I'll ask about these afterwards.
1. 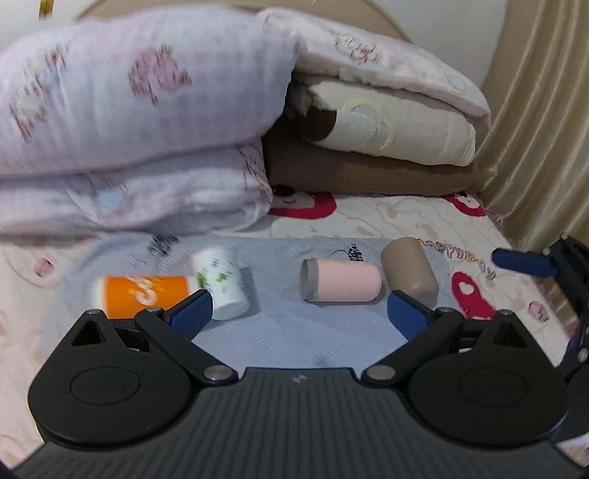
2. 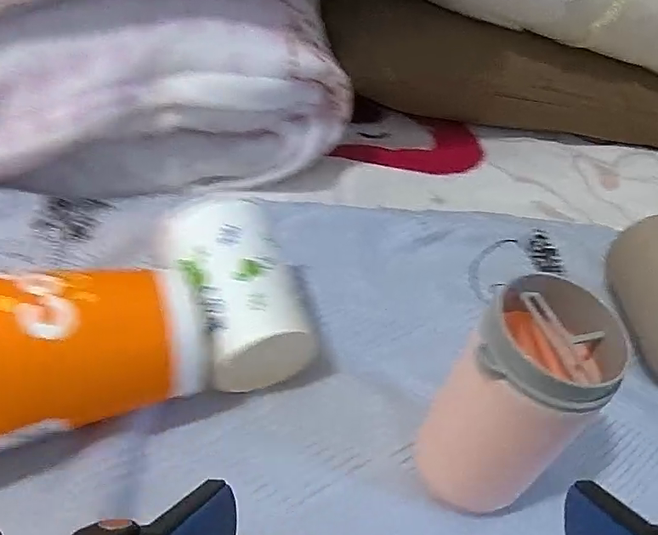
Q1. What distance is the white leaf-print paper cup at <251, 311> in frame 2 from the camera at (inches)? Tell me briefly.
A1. Roughly 11 inches from the viewpoint.

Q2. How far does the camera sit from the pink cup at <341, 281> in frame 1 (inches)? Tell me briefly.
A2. About 15 inches from the camera.

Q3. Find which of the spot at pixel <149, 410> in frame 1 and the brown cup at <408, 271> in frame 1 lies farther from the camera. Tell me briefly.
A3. Looks like the brown cup at <408, 271> in frame 1.

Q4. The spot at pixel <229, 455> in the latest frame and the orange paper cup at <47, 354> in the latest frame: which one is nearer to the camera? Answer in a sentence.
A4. The orange paper cup at <47, 354> in the latest frame is closer.

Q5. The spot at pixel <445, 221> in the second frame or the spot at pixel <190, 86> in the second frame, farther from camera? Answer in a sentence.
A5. The spot at pixel <445, 221> in the second frame, it's more distant.

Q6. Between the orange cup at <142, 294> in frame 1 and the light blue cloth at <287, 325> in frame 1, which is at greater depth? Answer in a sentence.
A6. The light blue cloth lies farther out.

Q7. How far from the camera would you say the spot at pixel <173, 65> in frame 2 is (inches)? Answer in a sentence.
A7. I'd estimate 14 inches.

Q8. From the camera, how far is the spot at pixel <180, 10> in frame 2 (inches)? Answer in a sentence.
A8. Its depth is about 14 inches.

